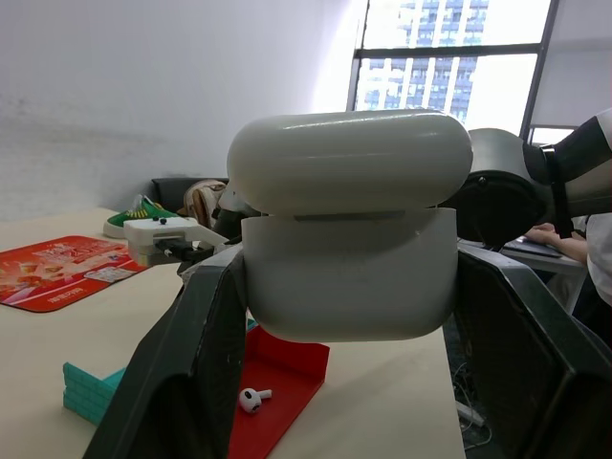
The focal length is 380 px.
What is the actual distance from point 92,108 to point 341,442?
3.087 ft

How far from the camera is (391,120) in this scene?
74 millimetres

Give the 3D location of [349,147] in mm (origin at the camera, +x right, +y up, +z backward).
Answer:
(9, 16, -72)

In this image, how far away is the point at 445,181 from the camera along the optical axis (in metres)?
0.076

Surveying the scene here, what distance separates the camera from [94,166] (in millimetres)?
920

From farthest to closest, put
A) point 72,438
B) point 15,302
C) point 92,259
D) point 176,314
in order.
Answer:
1. point 92,259
2. point 15,302
3. point 72,438
4. point 176,314

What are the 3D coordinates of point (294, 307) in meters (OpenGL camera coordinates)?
(-0.002, -0.018, -0.087)

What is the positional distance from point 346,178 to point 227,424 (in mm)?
53

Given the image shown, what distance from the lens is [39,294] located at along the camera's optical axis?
44.5cm

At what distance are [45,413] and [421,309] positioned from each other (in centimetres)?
29.1

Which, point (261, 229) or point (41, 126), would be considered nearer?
point (261, 229)

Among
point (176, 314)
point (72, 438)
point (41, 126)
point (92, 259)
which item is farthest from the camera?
point (41, 126)

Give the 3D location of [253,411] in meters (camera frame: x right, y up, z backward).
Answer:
(-0.036, -0.138, -0.285)

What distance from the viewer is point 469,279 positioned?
84 millimetres

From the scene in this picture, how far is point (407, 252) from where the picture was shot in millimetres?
84

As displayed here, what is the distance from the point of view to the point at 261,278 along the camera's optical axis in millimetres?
90

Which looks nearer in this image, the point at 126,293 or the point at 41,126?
the point at 126,293

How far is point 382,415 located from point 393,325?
0.257m

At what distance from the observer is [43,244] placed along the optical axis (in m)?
0.621

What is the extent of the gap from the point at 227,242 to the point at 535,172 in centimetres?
24.3

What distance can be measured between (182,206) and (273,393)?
0.907 metres

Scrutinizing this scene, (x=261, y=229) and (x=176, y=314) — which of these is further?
(x=261, y=229)

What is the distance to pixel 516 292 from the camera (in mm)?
67
